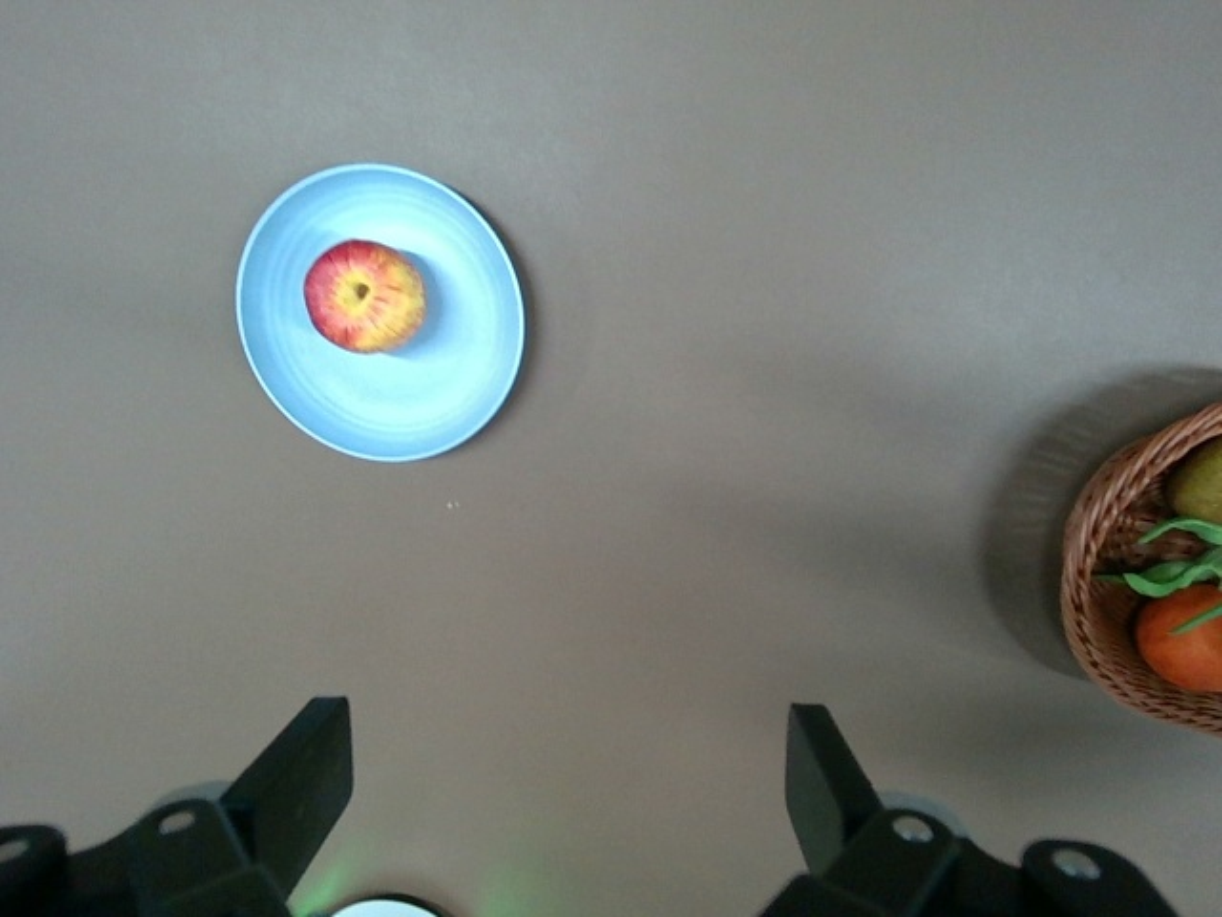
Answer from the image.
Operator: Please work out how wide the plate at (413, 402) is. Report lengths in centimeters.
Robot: 19.9
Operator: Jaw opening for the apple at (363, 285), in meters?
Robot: 0.074
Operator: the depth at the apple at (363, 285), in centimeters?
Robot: 46.1
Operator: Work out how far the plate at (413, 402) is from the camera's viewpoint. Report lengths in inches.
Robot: 20.9
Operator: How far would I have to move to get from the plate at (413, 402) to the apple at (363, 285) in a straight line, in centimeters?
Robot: 9.8
